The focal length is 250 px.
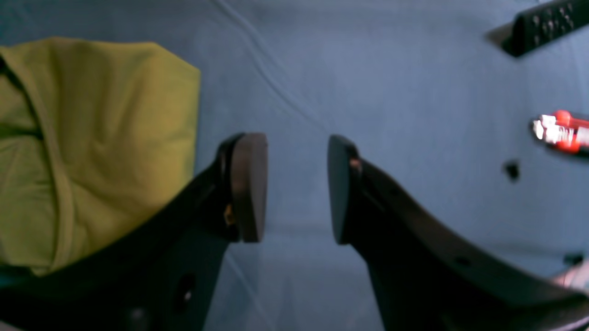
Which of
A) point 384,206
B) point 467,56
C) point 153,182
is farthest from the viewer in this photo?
point 467,56

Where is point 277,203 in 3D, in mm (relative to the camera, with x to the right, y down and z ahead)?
(-15, 32, 213)

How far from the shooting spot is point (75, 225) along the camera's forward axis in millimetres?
196

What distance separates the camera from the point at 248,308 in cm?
19.5

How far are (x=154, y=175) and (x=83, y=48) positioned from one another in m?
0.128

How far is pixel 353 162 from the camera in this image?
0.279ft

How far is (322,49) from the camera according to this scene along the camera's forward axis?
245 mm

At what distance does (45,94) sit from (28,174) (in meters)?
0.067

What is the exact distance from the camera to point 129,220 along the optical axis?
191 millimetres

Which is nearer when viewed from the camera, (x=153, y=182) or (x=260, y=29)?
(x=153, y=182)

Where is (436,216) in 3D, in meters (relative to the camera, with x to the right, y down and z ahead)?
(0.119, 0.042, 0.211)

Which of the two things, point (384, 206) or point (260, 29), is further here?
point (260, 29)

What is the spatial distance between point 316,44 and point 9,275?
0.323m

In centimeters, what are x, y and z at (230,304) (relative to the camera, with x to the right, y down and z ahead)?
(-5.0, 10.7, 19.5)

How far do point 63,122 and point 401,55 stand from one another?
0.997 feet

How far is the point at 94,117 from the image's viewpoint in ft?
0.663

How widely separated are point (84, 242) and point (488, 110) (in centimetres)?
36.1

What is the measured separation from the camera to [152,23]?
0.247 m

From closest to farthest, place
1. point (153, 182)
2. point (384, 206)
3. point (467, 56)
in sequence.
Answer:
point (384, 206) → point (153, 182) → point (467, 56)

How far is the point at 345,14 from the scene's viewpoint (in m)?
0.253

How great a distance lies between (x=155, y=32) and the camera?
0.803ft

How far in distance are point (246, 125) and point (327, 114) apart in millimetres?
74

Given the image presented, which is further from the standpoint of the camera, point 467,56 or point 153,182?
point 467,56
